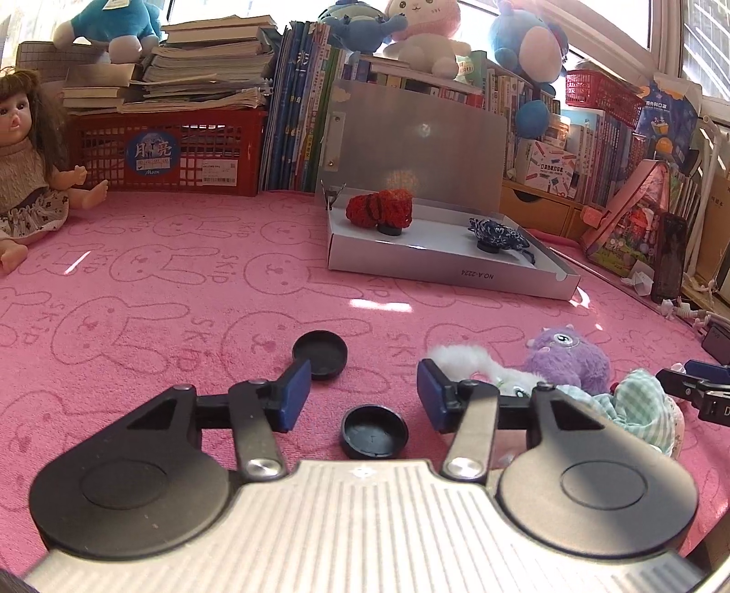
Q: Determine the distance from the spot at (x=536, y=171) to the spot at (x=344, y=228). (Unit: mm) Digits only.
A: 430
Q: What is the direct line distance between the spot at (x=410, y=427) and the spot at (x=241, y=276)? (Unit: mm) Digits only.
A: 192
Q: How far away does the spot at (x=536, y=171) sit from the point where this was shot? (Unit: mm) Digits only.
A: 589
